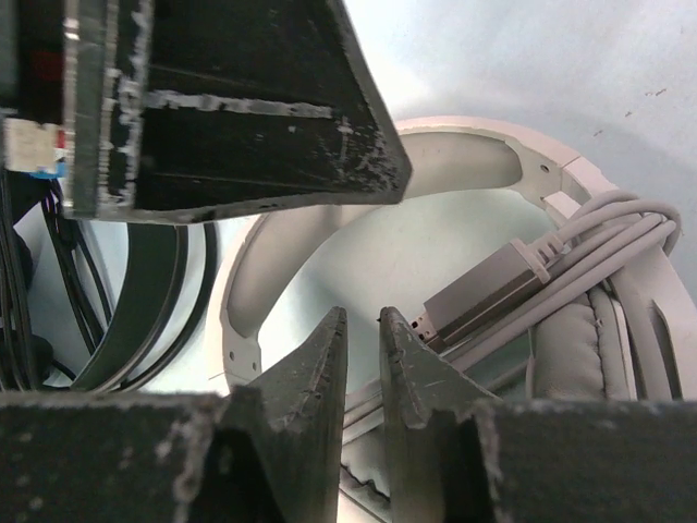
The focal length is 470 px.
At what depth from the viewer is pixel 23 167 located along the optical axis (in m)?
0.081

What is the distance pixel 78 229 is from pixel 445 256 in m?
0.251

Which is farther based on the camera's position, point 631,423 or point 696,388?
point 696,388

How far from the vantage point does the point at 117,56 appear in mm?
71

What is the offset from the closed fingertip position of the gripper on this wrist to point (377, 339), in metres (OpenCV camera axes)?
(0.010, 0.021, 0.087)

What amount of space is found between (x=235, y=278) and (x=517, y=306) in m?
0.122

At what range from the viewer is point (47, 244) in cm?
33.8

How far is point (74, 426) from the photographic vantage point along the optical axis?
0.034 metres

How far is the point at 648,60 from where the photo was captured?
21.3 centimetres

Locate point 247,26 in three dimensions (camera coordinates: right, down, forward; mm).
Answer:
(-19, -45, 90)

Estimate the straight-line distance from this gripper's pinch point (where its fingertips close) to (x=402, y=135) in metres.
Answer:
0.098

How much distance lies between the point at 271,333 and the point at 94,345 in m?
0.123

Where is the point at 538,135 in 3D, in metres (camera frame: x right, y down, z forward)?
(0.076, -0.050, 0.183)

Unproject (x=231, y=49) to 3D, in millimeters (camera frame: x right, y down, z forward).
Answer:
(-22, -41, 90)

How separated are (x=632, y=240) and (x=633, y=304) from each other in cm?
1.9

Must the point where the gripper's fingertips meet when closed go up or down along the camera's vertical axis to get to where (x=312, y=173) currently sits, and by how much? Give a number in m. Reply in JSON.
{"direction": "up", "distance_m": 0.039}

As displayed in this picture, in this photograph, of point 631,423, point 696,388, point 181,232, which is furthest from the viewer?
point 181,232

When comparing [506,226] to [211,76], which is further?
[506,226]

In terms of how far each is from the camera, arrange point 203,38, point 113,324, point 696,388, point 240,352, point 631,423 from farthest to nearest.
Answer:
point 113,324 > point 240,352 > point 696,388 > point 203,38 > point 631,423

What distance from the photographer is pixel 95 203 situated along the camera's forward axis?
0.082m

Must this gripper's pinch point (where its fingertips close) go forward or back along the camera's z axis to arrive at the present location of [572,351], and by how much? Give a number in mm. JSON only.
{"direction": "back", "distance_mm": 31}

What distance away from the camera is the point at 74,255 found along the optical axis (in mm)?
323

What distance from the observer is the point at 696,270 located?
19.0 cm

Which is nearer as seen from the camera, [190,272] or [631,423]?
[631,423]

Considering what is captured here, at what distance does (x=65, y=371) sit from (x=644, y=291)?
0.326 metres

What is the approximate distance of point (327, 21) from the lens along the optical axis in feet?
0.316

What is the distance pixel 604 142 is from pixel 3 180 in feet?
1.084
